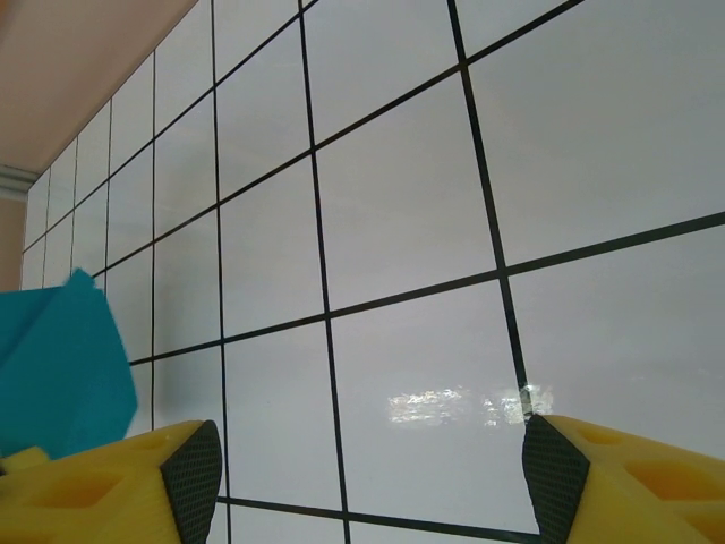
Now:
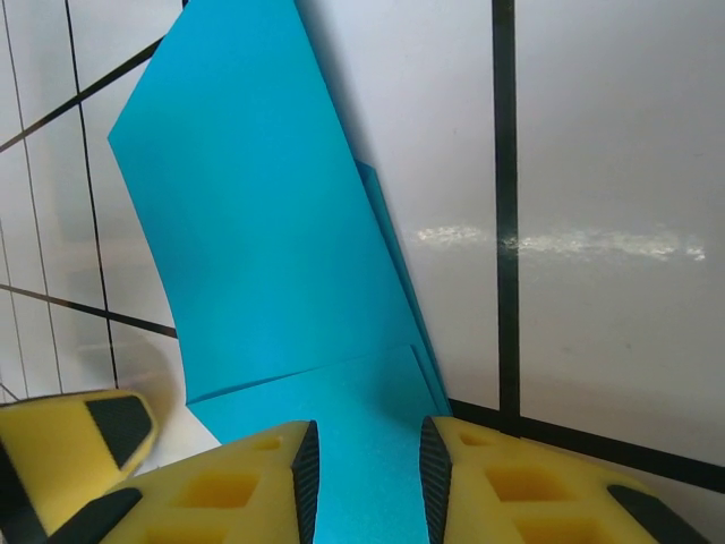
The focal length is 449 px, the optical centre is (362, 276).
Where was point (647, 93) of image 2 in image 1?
[366, 399]
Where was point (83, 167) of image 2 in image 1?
[148, 396]
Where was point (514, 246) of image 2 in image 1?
[341, 446]
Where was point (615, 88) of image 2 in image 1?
[360, 397]
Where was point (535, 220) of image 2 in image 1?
[345, 436]
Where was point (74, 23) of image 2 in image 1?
[156, 320]
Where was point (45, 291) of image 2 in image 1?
hidden
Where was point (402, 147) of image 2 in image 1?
[307, 407]
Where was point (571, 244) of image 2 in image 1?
[355, 445]
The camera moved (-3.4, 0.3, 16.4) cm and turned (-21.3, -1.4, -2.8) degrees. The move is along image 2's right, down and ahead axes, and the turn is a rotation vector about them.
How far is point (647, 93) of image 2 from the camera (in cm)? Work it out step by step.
Match in image 1: (366, 399)
Lens distortion: small
Without the rotation = (366, 399) rotated by (21.3, 1.4, 2.8) degrees = (375, 229)
Parallax in x = 375 − 647 = -272 px
Pixels from centre = 375 − 362 = 13 px
Depth = (focal length × move right − pixels from centre × move ahead) / parallax = (449 × (-3.4) − 13 × 16.4) / (-272) = (-1526.6 − 213.2) / (-272) = -1739.8 / (-272) = 6.4 cm
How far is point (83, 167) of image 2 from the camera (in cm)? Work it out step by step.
Match in image 1: (148, 396)
Lens distortion: small
Without the rotation = (148, 396) rotated by (21.3, 1.4, 2.8) degrees = (165, 216)
Parallax in x = 165 − 83 = 82 px
Pixels from centre = 165 − 362 = -197 px
Depth = (focal length × move right − pixels from centre × move ahead) / parallax = (449 × (-3.4) − (-197) × 16.4) / 82 = (-1526.6 − (-3230.8)) / 82 = 1704.2 / 82 = 20.8 cm
